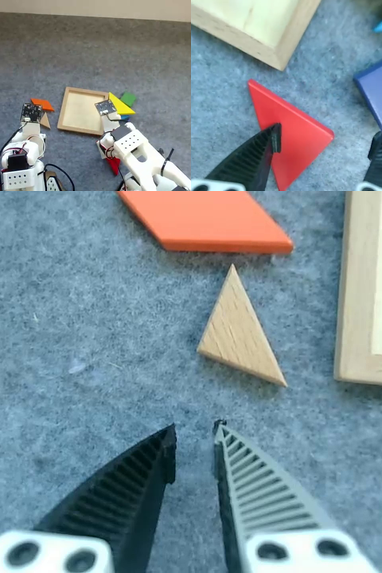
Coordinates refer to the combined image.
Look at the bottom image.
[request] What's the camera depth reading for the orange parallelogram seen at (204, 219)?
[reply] Maybe 134 millimeters.
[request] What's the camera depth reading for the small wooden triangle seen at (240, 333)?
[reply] Maybe 129 millimeters.
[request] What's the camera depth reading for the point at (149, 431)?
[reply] Maybe 139 millimeters.
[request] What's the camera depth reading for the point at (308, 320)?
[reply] Maybe 135 millimeters.
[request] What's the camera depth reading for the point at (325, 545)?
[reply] Maybe 77 millimeters.
